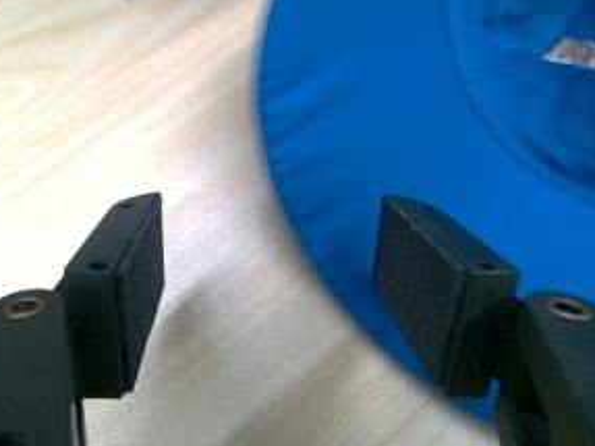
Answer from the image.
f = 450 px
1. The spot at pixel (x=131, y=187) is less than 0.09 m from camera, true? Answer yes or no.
No.
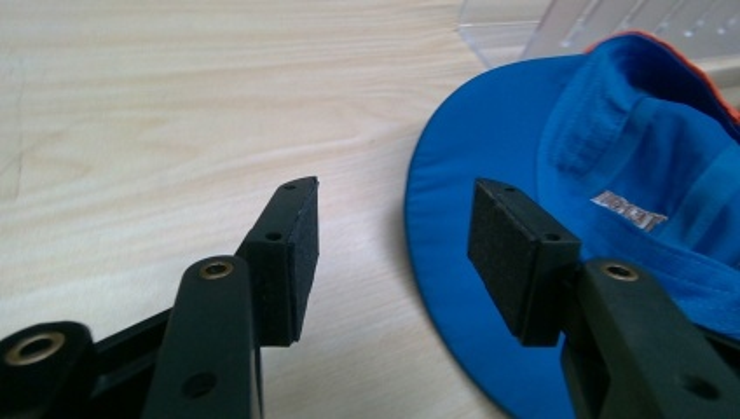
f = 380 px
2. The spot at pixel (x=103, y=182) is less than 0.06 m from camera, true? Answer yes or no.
No.
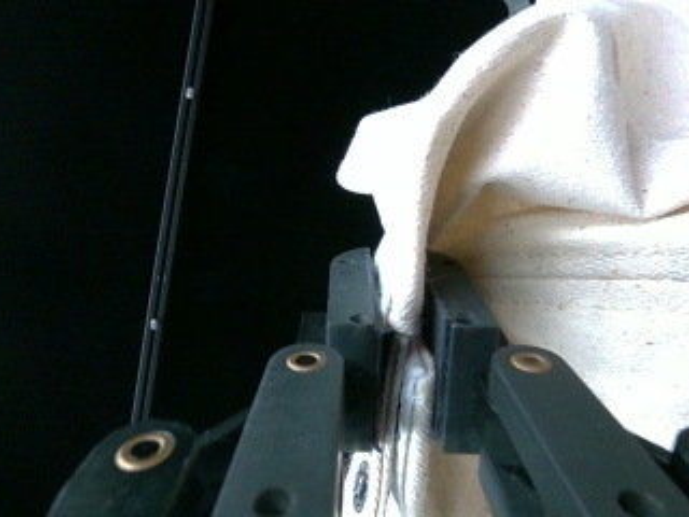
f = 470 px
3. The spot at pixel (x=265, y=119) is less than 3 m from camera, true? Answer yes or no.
Yes.
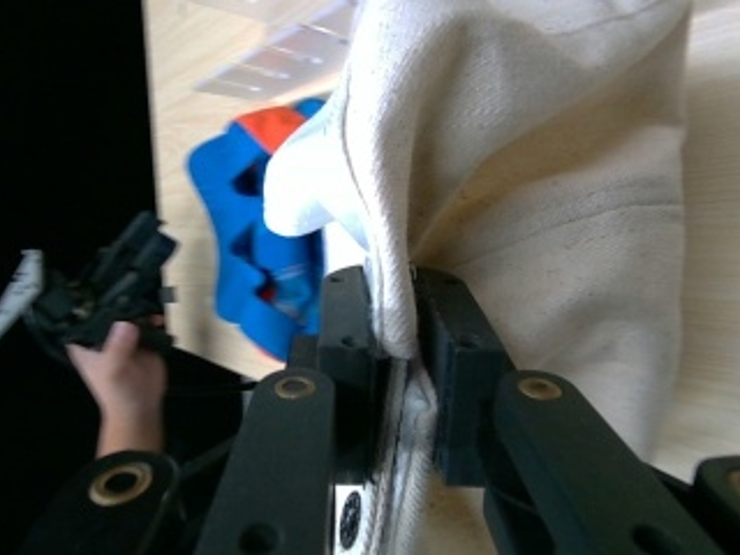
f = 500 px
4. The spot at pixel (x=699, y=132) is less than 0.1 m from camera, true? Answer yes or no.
No.
